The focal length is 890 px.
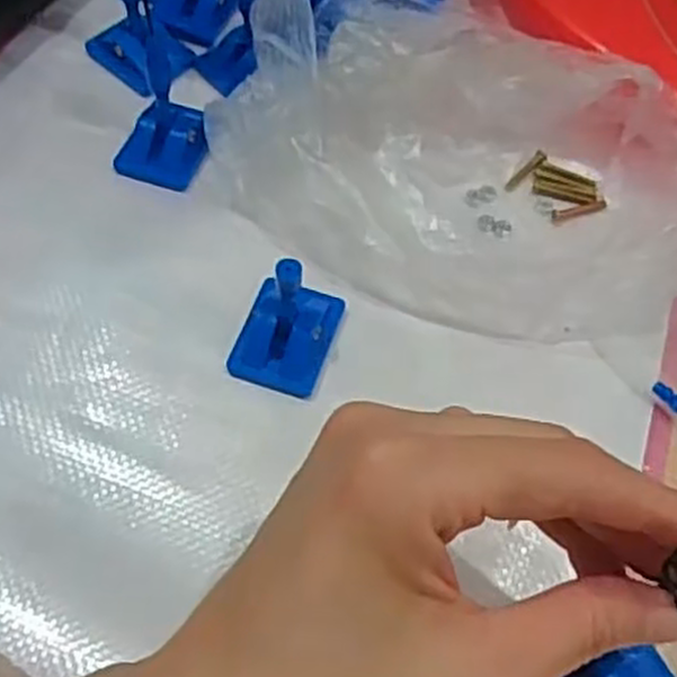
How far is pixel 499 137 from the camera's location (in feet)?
1.314

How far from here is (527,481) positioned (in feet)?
0.647

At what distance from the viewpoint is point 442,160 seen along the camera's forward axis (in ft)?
1.288

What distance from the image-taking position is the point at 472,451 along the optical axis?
196 millimetres

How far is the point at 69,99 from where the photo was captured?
404 millimetres

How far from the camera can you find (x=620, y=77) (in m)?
0.371

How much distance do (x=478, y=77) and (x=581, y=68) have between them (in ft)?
0.171

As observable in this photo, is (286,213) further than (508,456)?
Yes

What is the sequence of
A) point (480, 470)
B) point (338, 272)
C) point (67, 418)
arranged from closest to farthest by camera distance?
point (480, 470)
point (67, 418)
point (338, 272)

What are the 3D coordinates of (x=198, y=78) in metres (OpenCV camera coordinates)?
(-0.067, -0.125, 0.417)

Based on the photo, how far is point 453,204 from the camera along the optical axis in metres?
0.381

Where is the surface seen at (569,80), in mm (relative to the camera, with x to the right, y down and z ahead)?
(102, -114, 382)

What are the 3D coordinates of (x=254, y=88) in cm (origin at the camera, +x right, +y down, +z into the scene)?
(-3.4, -10.1, 35.2)

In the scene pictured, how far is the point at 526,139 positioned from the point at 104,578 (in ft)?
0.841

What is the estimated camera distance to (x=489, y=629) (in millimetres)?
203

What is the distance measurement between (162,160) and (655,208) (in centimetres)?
21.3

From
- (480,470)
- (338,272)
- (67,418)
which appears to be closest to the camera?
(480,470)

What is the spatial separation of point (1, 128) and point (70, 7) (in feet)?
0.277

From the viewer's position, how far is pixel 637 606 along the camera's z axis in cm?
21.4

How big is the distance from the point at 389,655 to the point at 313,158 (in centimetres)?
20.1

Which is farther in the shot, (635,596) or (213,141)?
(213,141)

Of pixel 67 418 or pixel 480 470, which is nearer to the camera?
pixel 480 470

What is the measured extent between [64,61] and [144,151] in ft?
0.260
